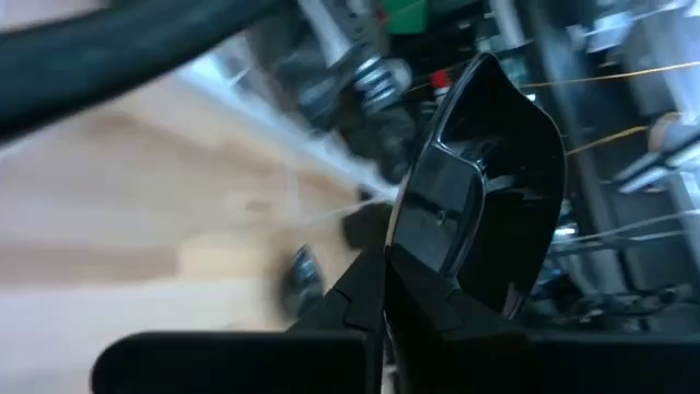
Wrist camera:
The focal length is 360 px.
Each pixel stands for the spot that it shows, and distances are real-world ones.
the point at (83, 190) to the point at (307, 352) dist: 28.5 centimetres
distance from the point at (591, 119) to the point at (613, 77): 46.7 centimetres
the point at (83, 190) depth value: 24.9 centimetres
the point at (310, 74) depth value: 22.2 centimetres
